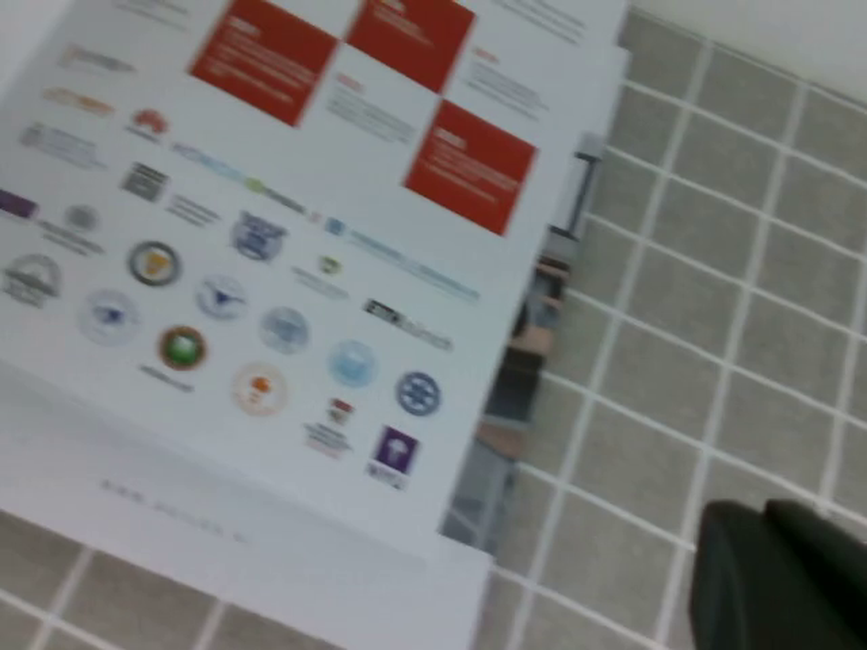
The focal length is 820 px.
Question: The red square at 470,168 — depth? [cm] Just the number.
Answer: 35.6

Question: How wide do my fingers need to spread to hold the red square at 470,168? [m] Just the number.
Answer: 0.046

